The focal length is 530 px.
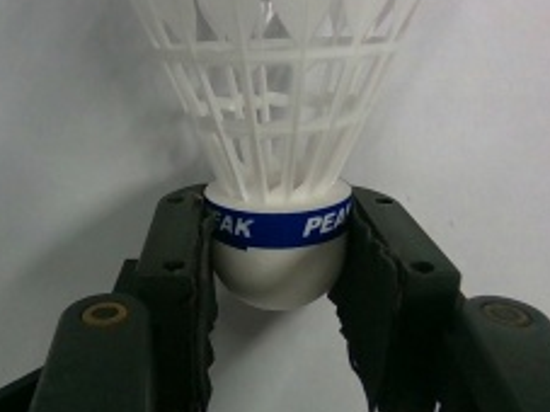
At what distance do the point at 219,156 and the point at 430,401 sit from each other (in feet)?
0.154

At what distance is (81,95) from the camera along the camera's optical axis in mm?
105

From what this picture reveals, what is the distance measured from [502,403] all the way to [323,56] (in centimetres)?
4.3

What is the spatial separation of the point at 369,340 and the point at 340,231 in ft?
0.056

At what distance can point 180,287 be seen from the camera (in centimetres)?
6.5

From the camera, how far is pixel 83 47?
0.105 meters

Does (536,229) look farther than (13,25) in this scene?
Yes

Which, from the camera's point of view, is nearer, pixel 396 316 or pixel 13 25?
pixel 396 316

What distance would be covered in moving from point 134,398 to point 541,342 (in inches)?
1.87

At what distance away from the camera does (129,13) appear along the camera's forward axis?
106 millimetres

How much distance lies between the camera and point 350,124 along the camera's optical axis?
0.245ft

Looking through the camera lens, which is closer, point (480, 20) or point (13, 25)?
point (13, 25)

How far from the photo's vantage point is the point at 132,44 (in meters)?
0.107

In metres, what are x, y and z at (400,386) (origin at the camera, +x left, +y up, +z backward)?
(-0.018, -0.026, -0.076)

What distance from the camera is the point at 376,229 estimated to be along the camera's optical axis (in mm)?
83

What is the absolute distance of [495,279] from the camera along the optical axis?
0.128 metres

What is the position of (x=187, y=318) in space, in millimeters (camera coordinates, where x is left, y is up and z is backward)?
(11, -14, -67)
